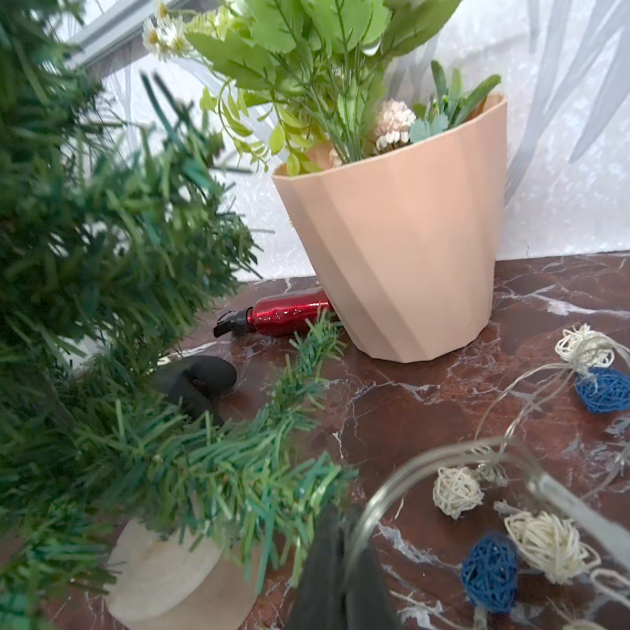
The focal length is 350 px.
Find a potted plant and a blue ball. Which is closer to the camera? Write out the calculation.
Potted plant: at (394, 202), depth ≈ 24.0 cm
Blue ball: at (492, 563), depth ≈ 17.4 cm
Compare the depths: 17.4 < 24.0
Closer to the camera: blue ball
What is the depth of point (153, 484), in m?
0.134
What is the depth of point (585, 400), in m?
0.243
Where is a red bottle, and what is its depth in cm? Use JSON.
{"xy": [278, 316], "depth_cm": 43.2}
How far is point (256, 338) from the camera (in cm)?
46.7
